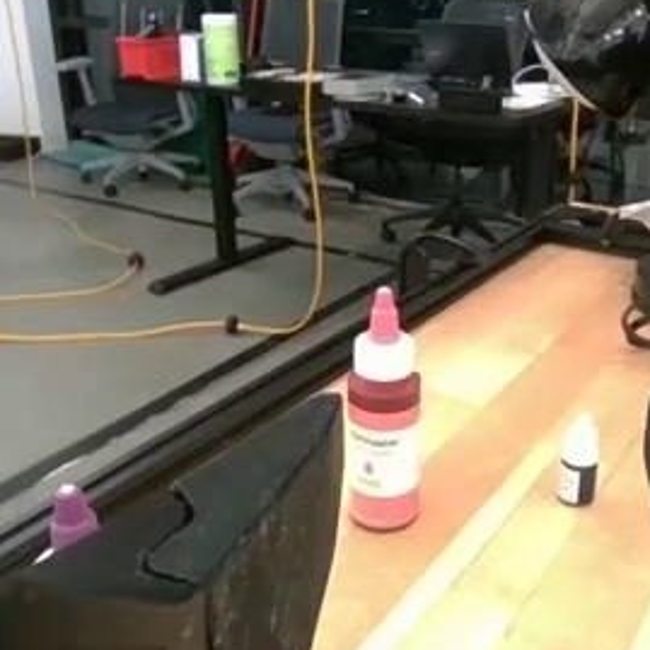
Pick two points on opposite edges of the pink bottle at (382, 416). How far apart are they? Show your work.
Physical size: about 11.9 cm
Edges: (382, 288), (382, 530)
Size in pixels = 530 - 288 = 242 px
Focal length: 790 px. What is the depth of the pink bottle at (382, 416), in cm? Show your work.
Distance = focal length * physical size / size in pixels = 790 * 11.9 / 242 = 38.8 cm
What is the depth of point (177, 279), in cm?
299.4
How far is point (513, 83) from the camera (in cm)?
239.8
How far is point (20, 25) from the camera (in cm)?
442.1
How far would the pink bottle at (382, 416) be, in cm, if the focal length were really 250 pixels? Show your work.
Distance = focal length * physical size / size in pixels = 250 * 11.9 / 242 = 12.3 cm
